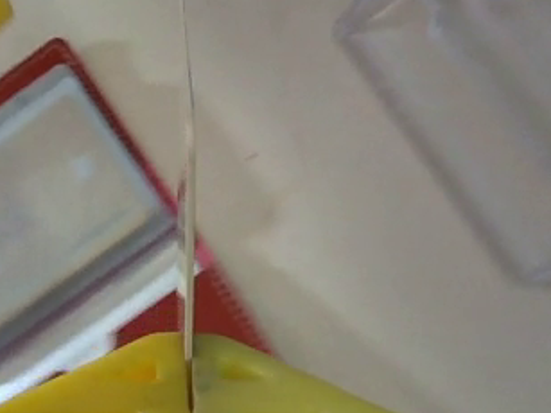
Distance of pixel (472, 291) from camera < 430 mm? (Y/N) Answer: Y
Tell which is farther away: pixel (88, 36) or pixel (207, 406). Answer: pixel (88, 36)
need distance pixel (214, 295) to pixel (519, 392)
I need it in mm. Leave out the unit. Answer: 97
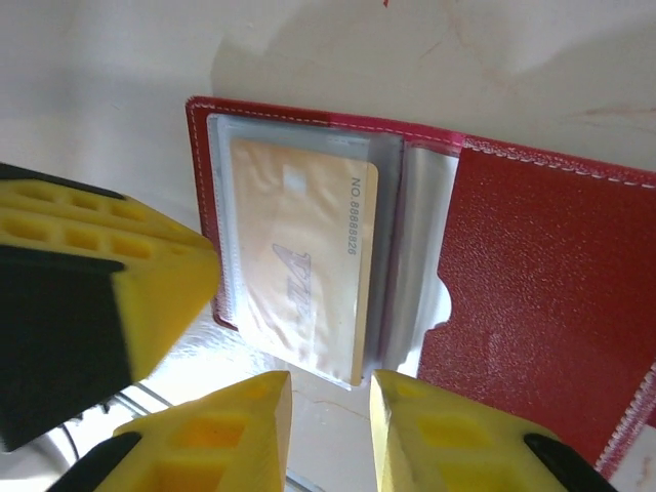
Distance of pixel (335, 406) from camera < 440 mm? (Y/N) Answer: Y
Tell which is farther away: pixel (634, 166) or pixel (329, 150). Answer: pixel (329, 150)
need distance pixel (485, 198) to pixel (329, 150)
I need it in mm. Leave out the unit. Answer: 45
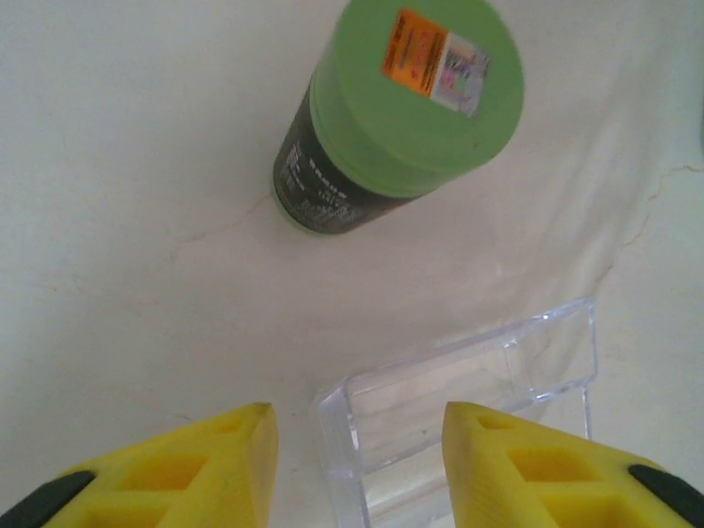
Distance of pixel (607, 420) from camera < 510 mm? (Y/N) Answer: Y
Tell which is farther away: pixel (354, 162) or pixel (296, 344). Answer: pixel (296, 344)
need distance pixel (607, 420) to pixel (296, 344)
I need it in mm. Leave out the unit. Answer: 182
